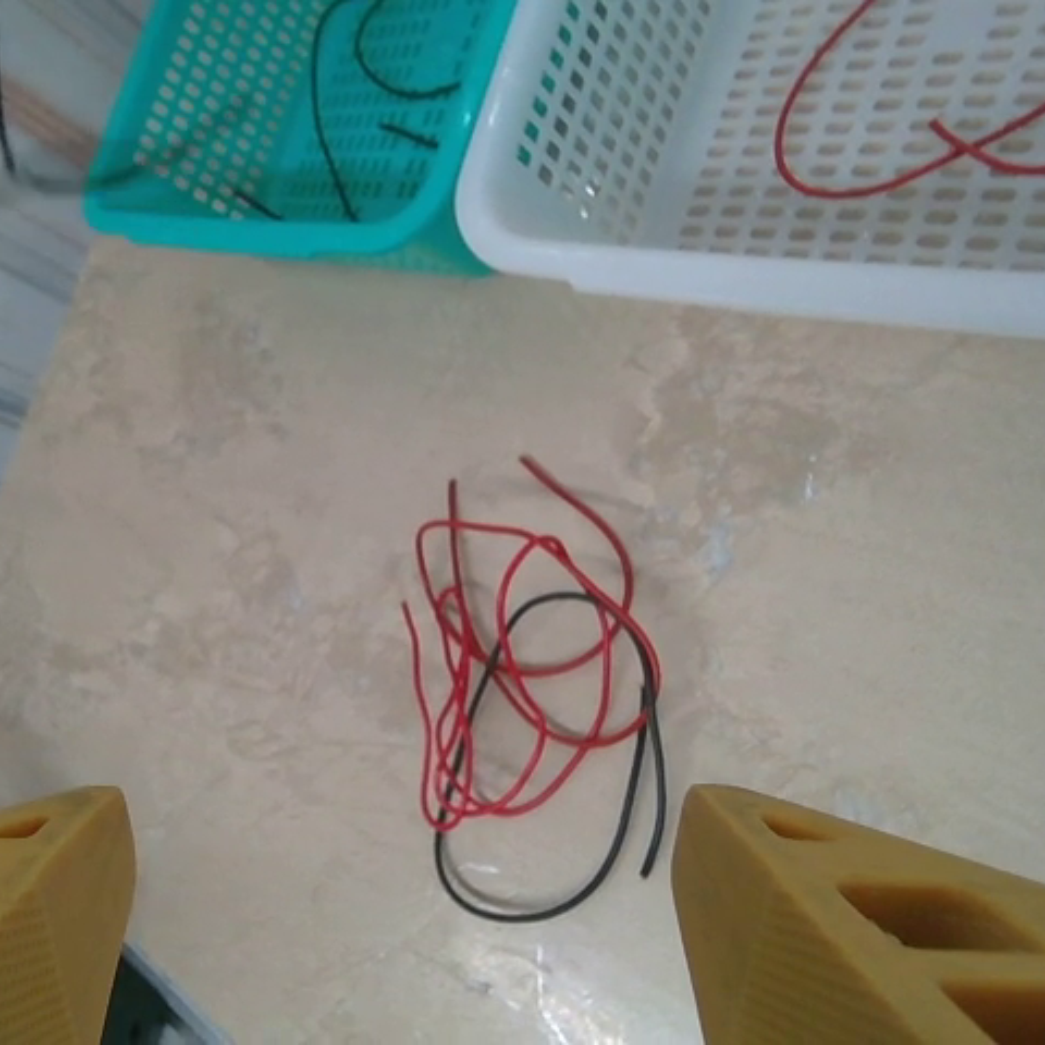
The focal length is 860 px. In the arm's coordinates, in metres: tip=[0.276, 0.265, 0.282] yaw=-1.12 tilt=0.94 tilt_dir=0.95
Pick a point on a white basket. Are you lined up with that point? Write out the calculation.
White basket: at (617, 175)
Spot straight below the gripper: (816, 812)
Error right in the picture ≈ -0.036 m
Error up in the picture ≈ 0.260 m
Picture right, in the arm's axes = (cos(yaw), sin(yaw)) = (cos(-1.12), sin(-1.12)) = (0.436, -0.900)
Picture up, in the arm's axes = (-sin(yaw), cos(yaw)) = (0.900, 0.436)
Move = error right · picture right + error up · picture up = -0.036 · (0.436, -0.900) + 0.260 · (0.900, 0.436) = (0.218, 0.146) m
Target = tip + move = (0.276, 0.265) + (0.218, 0.146) = (0.494, 0.411) m
Distance to move = √(0.218² + 0.146²) = 0.262 m
Lined up (within 0.02 m)? 0.262 ≥ 0.02, so no
